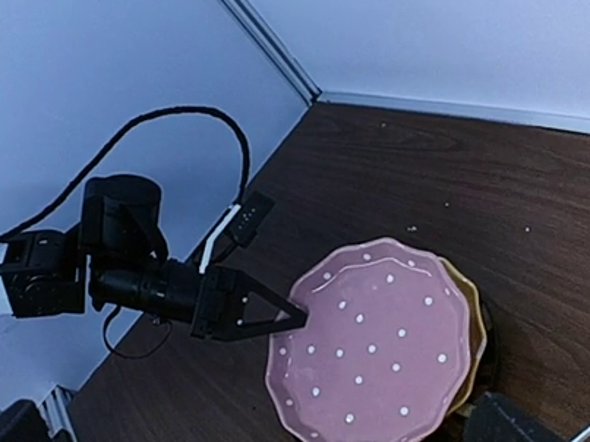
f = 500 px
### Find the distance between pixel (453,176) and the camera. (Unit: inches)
about 22.7in

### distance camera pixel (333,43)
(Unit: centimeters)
about 75.1cm

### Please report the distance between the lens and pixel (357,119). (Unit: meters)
about 0.767m

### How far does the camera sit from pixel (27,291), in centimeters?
about 38.8cm

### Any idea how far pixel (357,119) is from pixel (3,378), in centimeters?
about 75.1cm

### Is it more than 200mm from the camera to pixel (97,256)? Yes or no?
yes

